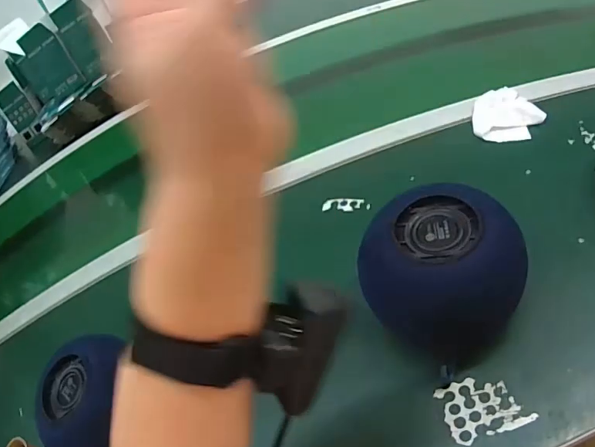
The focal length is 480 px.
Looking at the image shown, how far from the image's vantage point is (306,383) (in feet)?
0.783

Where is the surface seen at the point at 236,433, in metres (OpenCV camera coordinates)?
(-0.037, 0.109, 0.238)

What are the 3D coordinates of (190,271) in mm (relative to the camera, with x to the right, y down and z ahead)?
(-44, 18, 189)

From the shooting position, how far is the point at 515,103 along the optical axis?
541 millimetres

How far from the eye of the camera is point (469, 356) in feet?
1.140

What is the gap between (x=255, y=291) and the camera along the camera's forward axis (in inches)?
8.40

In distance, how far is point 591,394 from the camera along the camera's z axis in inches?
11.76

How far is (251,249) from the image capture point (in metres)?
0.206

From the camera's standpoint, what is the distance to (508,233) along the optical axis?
335 millimetres

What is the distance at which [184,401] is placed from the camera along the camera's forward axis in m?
0.214

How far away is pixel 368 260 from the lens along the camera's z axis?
0.364 m
